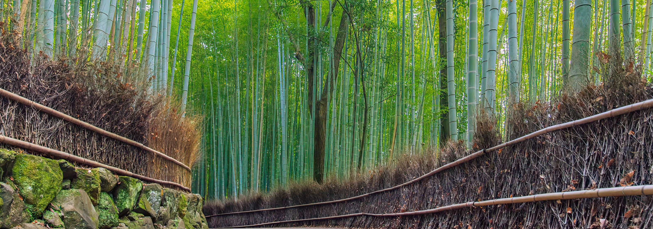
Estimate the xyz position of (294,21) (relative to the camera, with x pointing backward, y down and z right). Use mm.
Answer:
(-8577, -1799, -625)

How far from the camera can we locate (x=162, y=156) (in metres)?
3.70

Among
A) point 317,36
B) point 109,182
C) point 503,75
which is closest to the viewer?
point 109,182

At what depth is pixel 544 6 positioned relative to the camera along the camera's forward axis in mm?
8133

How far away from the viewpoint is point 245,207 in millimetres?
8513

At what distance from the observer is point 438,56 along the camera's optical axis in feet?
22.1

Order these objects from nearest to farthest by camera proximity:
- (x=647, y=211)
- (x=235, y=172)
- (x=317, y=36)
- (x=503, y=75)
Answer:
(x=647, y=211)
(x=503, y=75)
(x=317, y=36)
(x=235, y=172)

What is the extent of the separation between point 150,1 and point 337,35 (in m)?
3.28

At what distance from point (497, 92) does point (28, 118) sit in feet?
24.3

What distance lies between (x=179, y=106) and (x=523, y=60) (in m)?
7.28

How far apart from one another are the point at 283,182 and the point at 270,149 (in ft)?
10.0

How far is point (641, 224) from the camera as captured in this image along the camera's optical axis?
1586 millimetres

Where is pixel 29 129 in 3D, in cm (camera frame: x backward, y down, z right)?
(-223, 7, -151)

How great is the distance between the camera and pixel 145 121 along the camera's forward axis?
3334 millimetres

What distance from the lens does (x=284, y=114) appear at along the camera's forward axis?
28.4 ft

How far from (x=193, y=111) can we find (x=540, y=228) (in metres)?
3.64

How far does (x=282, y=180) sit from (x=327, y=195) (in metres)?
2.04

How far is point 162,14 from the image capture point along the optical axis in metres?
5.10

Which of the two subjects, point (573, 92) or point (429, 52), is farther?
point (429, 52)

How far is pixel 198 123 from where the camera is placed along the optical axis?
4708 millimetres

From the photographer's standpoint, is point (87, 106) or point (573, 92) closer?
point (573, 92)

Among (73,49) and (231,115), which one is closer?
(73,49)

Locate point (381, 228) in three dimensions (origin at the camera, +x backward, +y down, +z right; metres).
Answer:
(-4.92, 1.26, 0.60)
